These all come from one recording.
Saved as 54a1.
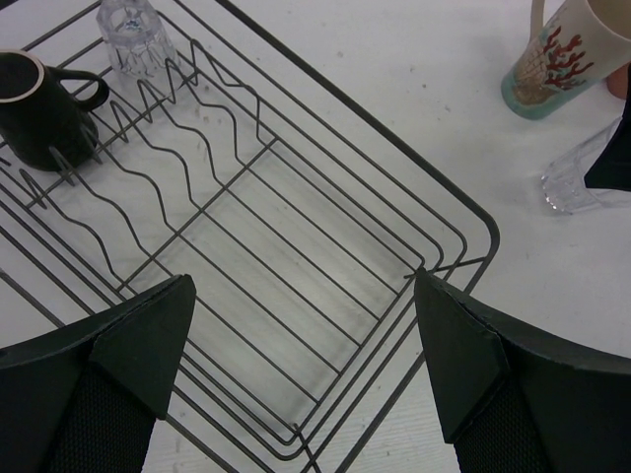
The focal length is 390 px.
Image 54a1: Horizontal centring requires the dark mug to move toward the right.
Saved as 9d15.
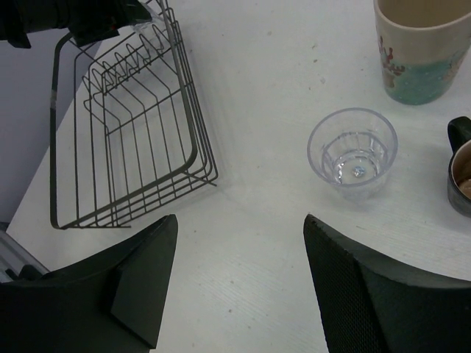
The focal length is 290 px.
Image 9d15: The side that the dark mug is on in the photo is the right.
